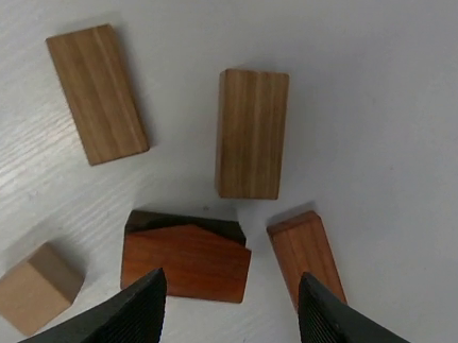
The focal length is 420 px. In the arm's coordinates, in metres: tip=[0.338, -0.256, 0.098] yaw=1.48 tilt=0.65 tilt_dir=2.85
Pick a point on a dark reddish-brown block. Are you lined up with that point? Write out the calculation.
Dark reddish-brown block: at (186, 262)
Where the gripper would land, going straight down: (217, 235)
Error right in the image ≈ -0.016 m
Error up in the image ≈ -0.012 m
Image right, in the arm's axes = (cos(yaw), sin(yaw)) = (cos(1.48), sin(1.48)) = (0.091, 0.996)
Image up, in the arm's axes = (-sin(yaw), cos(yaw)) = (-0.996, 0.091)
Move = error right × image right + error up × image up = -0.016 × (0.091, 0.996) + (-0.012) × (-0.996, 0.091) = (0.010, -0.017) m
Target = tip + move = (0.338, -0.256) + (0.010, -0.017) = (0.348, -0.273) m
Length of the move = √(0.010² + (-0.017)²) = 0.01972 m
Lined up (within 0.02 m)? 0.01972 < 0.02, so yes
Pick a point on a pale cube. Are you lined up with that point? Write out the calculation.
Pale cube: at (36, 287)
Where the gripper would land, going straight down: (217, 235)
Error right in the image ≈ -0.088 m
Error up in the image ≈ -0.025 m
Image right, in the arm's axes = (cos(yaw), sin(yaw)) = (cos(1.48), sin(1.48)) = (0.091, 0.996)
Image up, in the arm's axes = (-sin(yaw), cos(yaw)) = (-0.996, 0.091)
Move = error right × image right + error up × image up = -0.088 × (0.091, 0.996) + (-0.025) × (-0.996, 0.091) = (0.017, -0.090) m
Target = tip + move = (0.338, -0.256) + (0.017, -0.090) = (0.355, -0.346) m
Length of the move = √(0.017² + (-0.090)²) = 0.092 m
Lined up (within 0.02 m)? 0.092 ≥ 0.02, so no
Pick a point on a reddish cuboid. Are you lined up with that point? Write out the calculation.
Reddish cuboid: at (306, 255)
Where the gripper would land, going straight down: (217, 235)
Error right in the image ≈ 0.051 m
Error up in the image ≈ -0.018 m
Image right, in the arm's axes = (cos(yaw), sin(yaw)) = (cos(1.48), sin(1.48)) = (0.091, 0.996)
Image up, in the arm's axes = (-sin(yaw), cos(yaw)) = (-0.996, 0.091)
Move = error right × image right + error up × image up = 0.051 × (0.091, 0.996) + (-0.018) × (-0.996, 0.091) = (0.023, 0.049) m
Target = tip + move = (0.338, -0.256) + (0.023, 0.049) = (0.361, -0.207) m
Length of the move = √(0.023² + 0.049²) = 0.054 m
Lined up (within 0.02 m)? 0.054 ≥ 0.02, so no
